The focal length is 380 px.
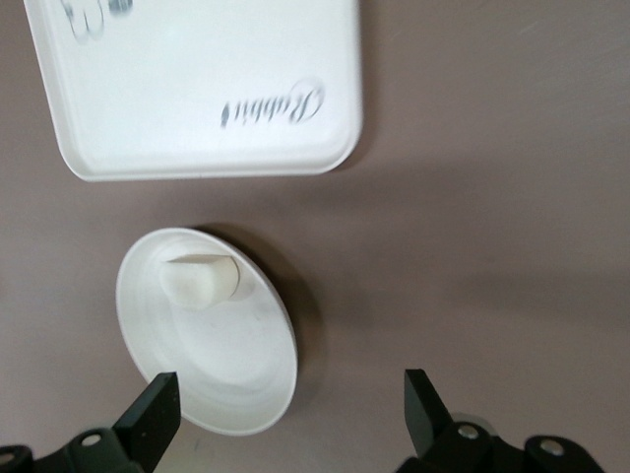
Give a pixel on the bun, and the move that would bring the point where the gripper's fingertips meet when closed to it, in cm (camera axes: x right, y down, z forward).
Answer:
[200, 280], offset (-8.0, -2.7, 13.2)

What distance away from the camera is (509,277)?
241 millimetres

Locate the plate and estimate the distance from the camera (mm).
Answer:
(221, 379), 371 mm

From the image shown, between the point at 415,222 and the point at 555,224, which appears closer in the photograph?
the point at 555,224

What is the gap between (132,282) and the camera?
36.2 cm

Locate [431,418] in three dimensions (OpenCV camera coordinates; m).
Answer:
(0.034, 0.054, 0.114)

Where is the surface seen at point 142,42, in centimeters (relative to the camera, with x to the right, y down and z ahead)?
(-14.2, -15.8, 30.5)

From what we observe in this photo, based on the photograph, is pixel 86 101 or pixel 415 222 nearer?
pixel 415 222

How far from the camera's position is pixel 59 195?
1.353ft

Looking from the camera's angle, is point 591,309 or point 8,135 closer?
point 591,309

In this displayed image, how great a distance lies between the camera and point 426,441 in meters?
0.117

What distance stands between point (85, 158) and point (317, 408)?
32.9cm

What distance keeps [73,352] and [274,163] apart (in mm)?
397

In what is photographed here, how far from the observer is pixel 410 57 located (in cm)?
23.1

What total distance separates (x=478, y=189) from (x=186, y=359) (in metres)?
0.315

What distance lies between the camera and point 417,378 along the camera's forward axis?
137 mm

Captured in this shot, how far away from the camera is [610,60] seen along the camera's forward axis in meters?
0.192

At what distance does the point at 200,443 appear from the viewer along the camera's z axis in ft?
1.396

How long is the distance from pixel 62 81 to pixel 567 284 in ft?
1.477
